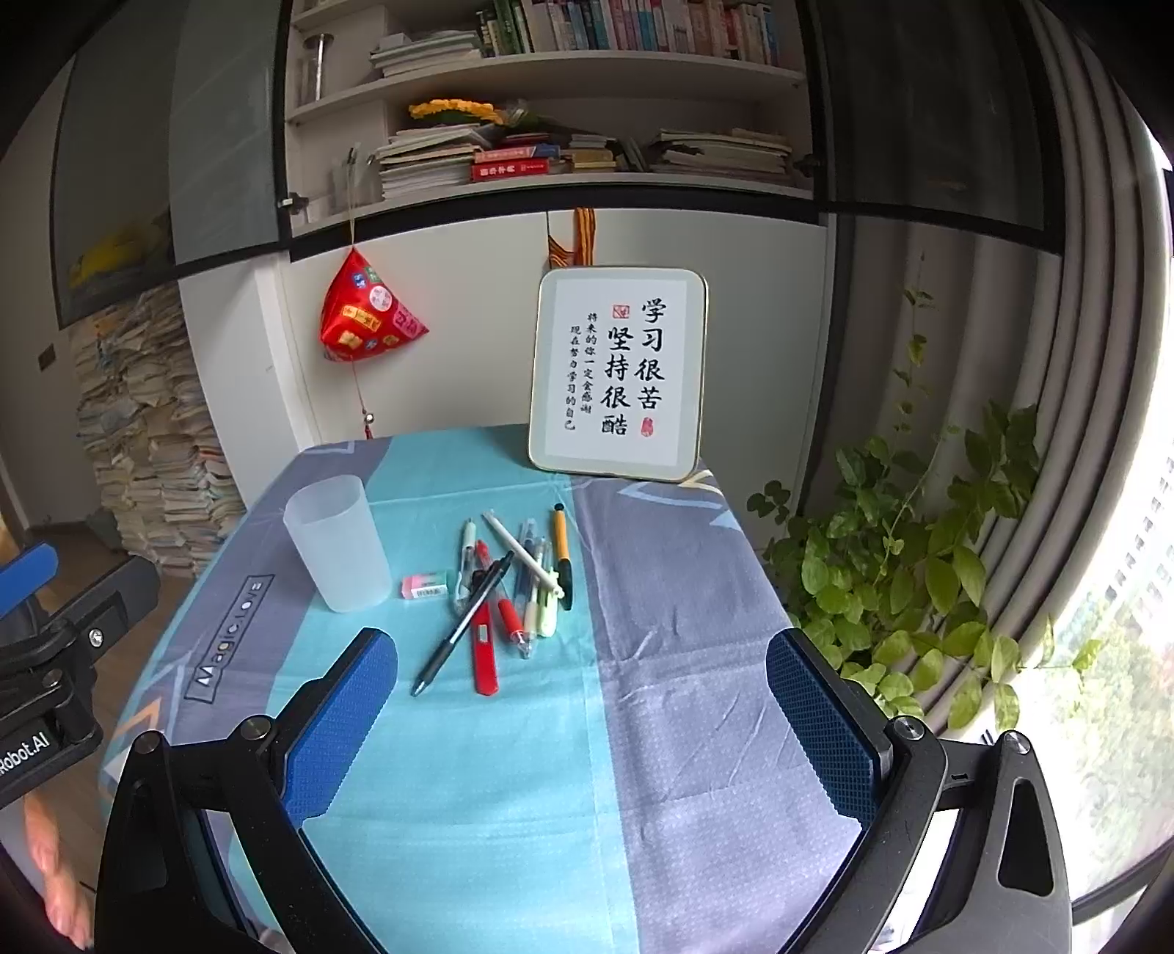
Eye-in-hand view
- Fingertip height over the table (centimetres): 15.7
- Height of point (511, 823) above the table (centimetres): 0.0
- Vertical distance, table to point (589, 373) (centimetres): 10.4
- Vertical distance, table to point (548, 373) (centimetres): 10.3
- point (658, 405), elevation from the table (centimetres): 7.6
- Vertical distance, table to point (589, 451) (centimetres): 2.5
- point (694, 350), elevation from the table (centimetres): 13.4
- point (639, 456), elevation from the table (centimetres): 2.5
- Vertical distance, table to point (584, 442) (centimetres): 3.4
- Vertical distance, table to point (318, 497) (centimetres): 8.5
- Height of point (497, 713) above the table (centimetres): 0.0
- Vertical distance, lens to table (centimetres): 25.9
